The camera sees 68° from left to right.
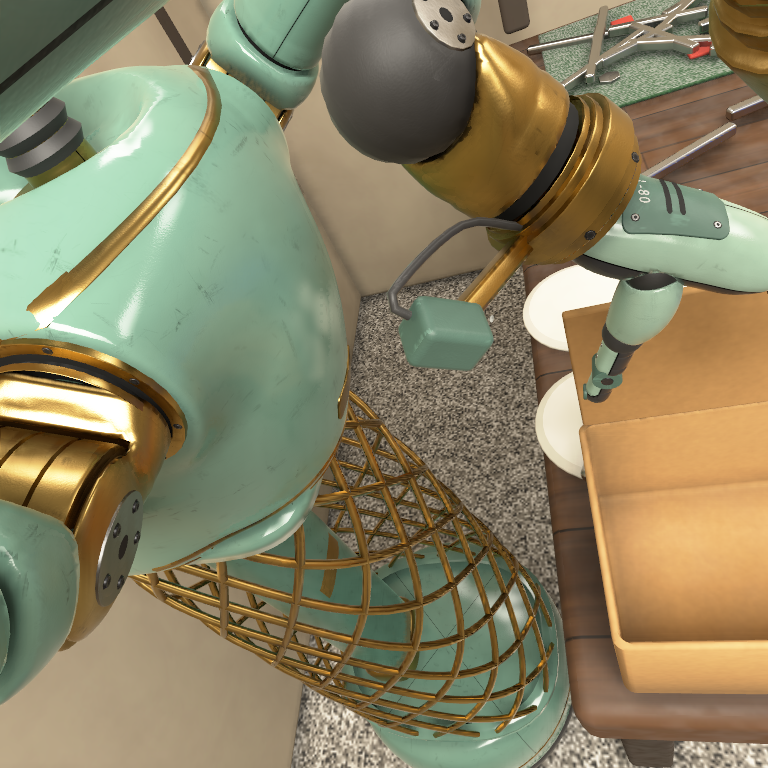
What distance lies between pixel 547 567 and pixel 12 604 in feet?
3.85

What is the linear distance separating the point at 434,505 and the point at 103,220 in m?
1.22

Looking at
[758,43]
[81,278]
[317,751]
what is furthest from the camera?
[317,751]

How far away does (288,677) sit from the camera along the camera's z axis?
1.18m

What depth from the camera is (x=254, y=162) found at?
0.31 m

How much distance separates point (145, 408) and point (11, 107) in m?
0.24

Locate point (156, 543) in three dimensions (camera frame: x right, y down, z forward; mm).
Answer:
(-161, 113, 401)

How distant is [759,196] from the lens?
659mm

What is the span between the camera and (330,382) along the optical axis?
1.265 feet

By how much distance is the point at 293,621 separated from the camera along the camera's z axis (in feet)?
1.81

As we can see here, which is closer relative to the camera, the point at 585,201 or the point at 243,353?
the point at 585,201

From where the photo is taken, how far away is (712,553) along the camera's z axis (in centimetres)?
44.5

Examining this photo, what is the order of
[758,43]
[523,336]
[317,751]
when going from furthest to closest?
1. [523,336]
2. [317,751]
3. [758,43]

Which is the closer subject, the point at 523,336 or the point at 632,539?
the point at 632,539

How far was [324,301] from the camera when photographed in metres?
0.36

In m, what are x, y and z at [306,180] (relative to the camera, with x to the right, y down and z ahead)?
(-0.224, -0.587, 1.635)

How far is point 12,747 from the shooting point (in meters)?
0.64

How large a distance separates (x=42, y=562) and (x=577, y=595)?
412mm

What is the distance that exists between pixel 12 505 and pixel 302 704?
1.22 m

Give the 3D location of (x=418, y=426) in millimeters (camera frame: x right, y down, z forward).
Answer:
(95, 117, 1556)

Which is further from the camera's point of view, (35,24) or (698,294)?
(698,294)

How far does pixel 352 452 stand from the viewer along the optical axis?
5.198 feet

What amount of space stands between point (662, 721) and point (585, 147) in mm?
404
